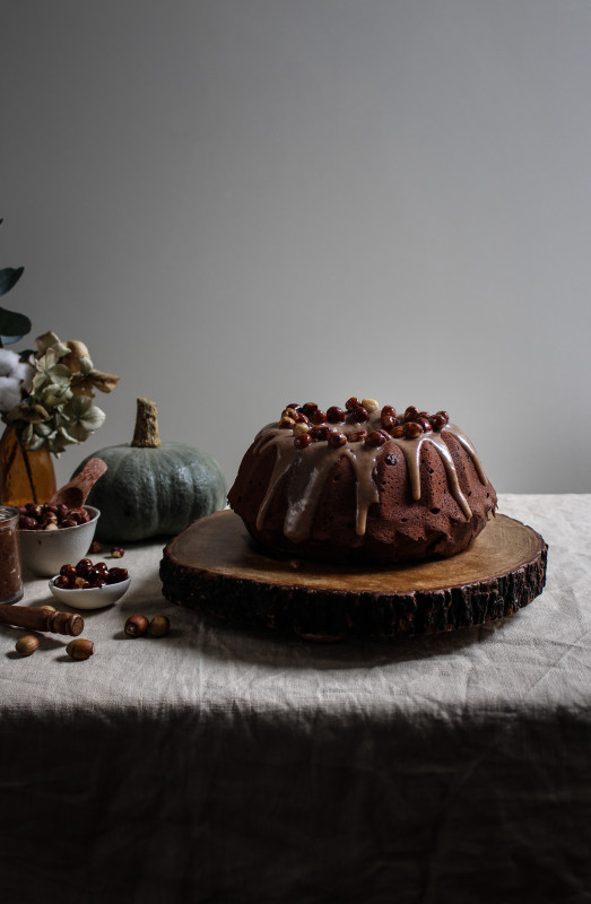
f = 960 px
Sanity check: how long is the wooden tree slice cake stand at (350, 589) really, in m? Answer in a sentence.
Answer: The real-world length of the wooden tree slice cake stand at (350, 589) comes to approximately 0.290 m.
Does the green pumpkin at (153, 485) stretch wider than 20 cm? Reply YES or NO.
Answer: NO.
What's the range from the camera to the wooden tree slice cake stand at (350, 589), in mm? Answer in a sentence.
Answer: Along the camera's viewing axis, the wooden tree slice cake stand at (350, 589) is 715 mm out.
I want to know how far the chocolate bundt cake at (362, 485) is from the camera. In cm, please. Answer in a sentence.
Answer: The estimated depth of the chocolate bundt cake at (362, 485) from the camera is 76.6 cm.
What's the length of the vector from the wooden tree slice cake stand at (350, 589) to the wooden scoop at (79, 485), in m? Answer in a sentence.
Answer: The real-world distance between the wooden tree slice cake stand at (350, 589) and the wooden scoop at (79, 485) is approximately 0.338 m.
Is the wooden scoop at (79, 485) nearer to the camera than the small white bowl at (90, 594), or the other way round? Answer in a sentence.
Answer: Looking at the small white bowl at (90, 594) and the wooden scoop at (79, 485), what sits nearer the lens is the small white bowl.
